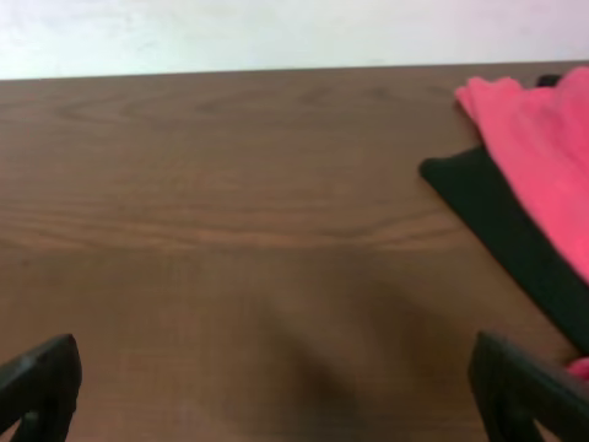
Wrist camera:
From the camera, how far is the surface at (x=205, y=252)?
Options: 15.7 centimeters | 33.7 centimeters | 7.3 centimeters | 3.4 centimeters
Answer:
33.7 centimeters
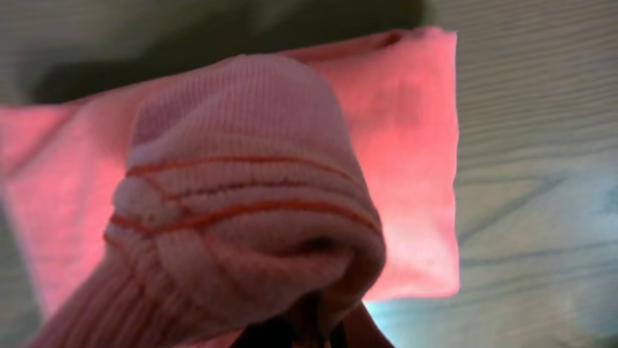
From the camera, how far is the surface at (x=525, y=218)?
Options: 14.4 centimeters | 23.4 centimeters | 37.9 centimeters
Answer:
23.4 centimeters
